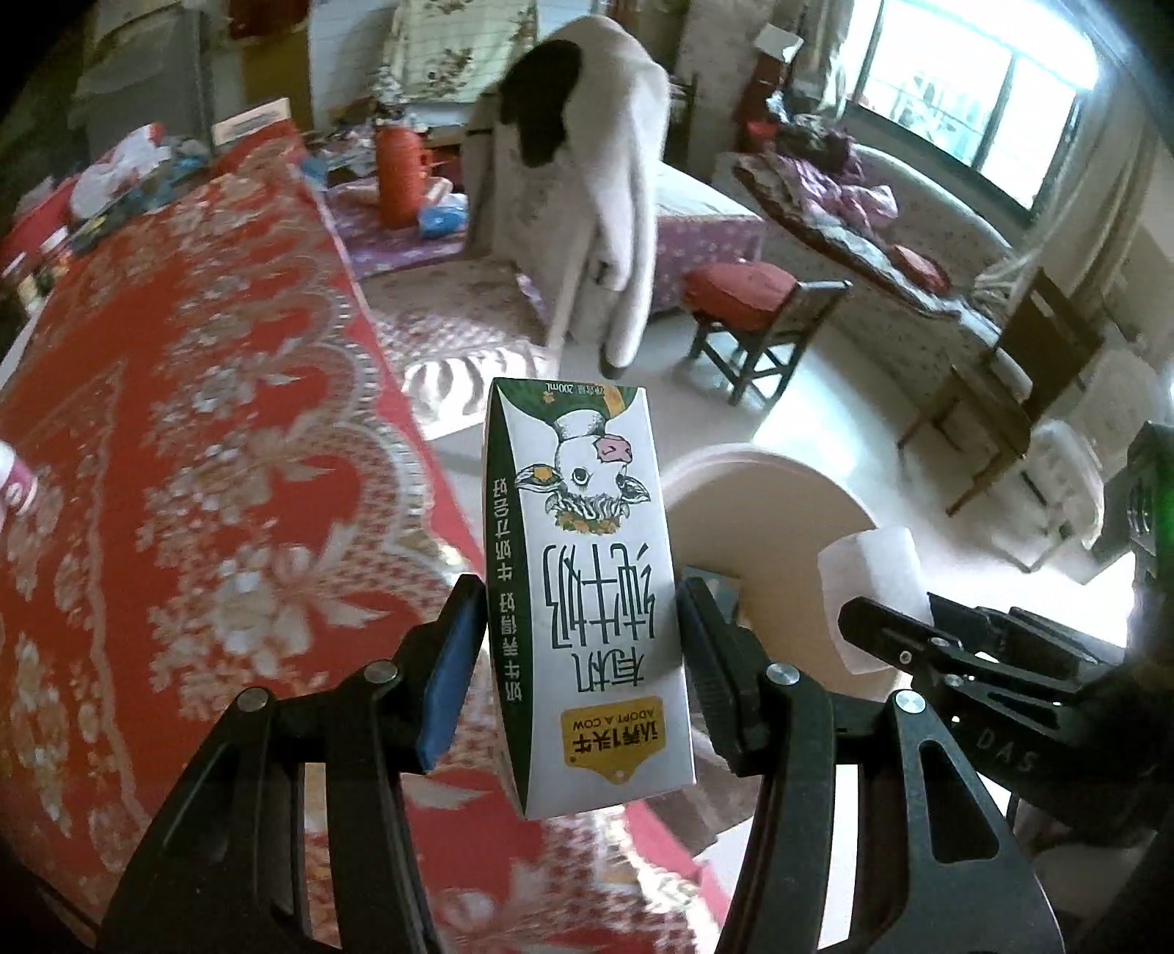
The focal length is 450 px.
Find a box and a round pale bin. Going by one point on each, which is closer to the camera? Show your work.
Box: pixel (588, 674), depth ~ 10.0 cm
Round pale bin: pixel (752, 514), depth ~ 42.4 cm
Compare the depths: 10.0 < 42.4
Closer to the camera: box
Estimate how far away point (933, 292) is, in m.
1.51
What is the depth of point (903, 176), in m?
1.61
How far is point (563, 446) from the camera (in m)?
0.12
